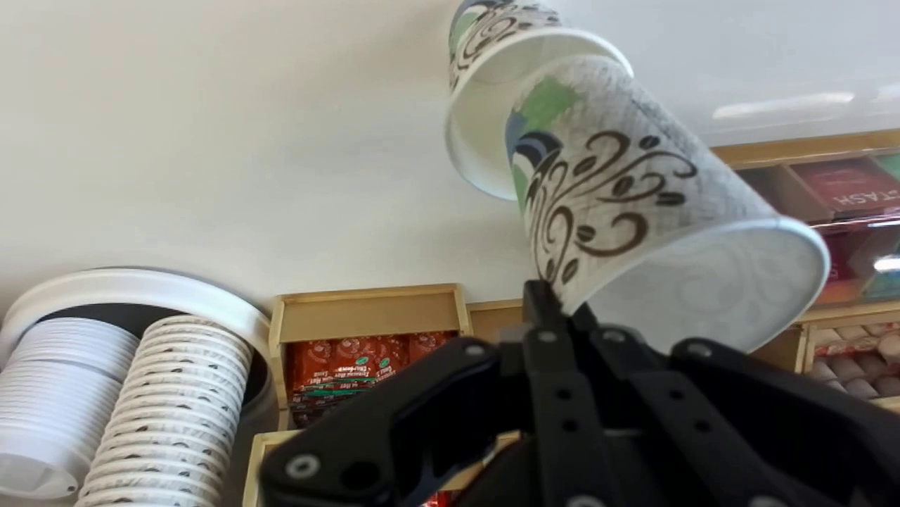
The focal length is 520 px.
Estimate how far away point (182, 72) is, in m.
0.309
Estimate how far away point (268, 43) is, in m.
0.303
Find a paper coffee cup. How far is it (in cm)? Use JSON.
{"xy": [664, 247], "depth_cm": 12.8}
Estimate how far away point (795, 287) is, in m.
0.153
